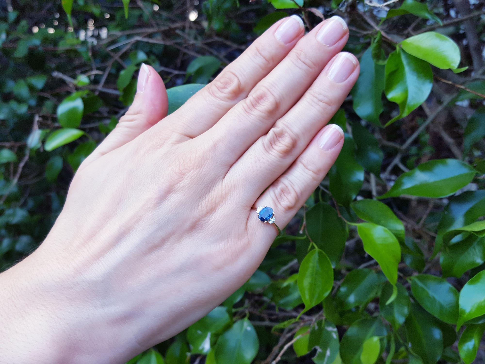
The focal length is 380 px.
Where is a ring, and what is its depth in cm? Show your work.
Position in the image: (267, 216)
Edge pixels: (258, 206), (281, 233)
Size in pixels = √((281 − 258)² + (233 − 206)²) = 35 px
Actual size ≈ 1.6 cm
Depth = focal length × actual size ÷ size in pixels = 380 × 1.6 ÷ 35 = 17.4 cm
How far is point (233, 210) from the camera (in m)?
0.172
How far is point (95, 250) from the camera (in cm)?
17.8
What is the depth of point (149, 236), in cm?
17.5
